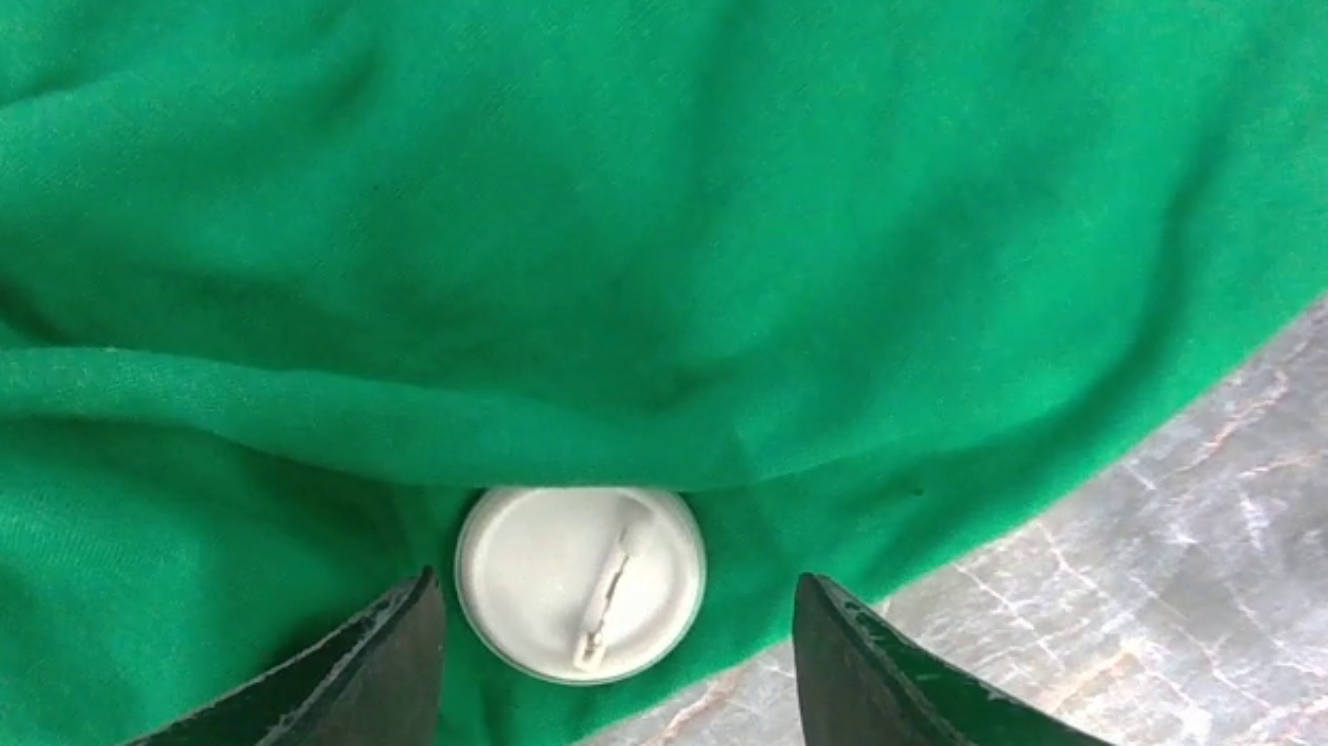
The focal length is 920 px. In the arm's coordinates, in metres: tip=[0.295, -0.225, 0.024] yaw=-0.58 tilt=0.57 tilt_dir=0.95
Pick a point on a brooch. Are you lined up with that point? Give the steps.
Brooch: pixel (581, 583)
Spot straight below the gripper: (618, 579)
Gap right in the image ≈ -0.007 m
Gap up in the image ≈ -0.001 m
Image right, in the arm's axes = (cos(yaw), sin(yaw)) = (cos(-0.58), sin(-0.58)) = (0.836, -0.548)
Image up, in the arm's axes = (-sin(yaw), cos(yaw)) = (0.548, 0.836)
Move = gap right × image right + gap up × image up = -0.007 × (0.836, -0.548) + (-0.001) × (0.548, 0.836) = (-0.006, 0.003) m
Target = tip + move = (0.295, -0.225) + (-0.006, 0.003) = (0.289, -0.222) m
Distance to move = √((-0.006)² + 0.003²) = 0.007 m
Lined up (within 0.02 m)? 0.007 < 0.02, so yes
